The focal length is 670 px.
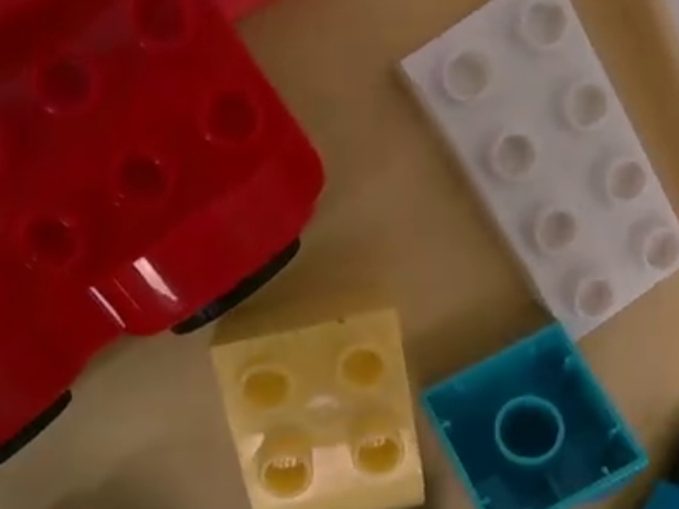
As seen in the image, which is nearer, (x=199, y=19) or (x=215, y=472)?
(x=199, y=19)

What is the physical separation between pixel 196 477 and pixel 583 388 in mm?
82

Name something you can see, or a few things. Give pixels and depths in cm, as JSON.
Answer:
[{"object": "white block", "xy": [552, 160], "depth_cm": 12.7}, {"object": "pale yellow block", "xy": [342, 473], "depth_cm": 12.2}, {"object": "teal block", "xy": [537, 431], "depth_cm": 12.7}]

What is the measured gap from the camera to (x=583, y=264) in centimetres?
13.1

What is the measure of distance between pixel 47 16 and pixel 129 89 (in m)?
0.013

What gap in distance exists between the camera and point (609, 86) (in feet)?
0.414

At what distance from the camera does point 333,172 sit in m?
0.132

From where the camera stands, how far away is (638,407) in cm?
14.7

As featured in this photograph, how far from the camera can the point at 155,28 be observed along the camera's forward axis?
0.104 m

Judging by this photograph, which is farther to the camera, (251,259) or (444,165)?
(444,165)

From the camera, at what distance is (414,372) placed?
0.461ft

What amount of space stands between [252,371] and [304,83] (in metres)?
0.054

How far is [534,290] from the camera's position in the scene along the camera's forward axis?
0.442ft

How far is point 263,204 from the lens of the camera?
0.349ft

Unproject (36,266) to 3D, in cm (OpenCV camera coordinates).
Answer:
(-4.6, 0.2, 11.0)

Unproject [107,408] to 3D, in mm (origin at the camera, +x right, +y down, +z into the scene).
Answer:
(-46, 31, 137)

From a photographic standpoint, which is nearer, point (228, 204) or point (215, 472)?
point (228, 204)
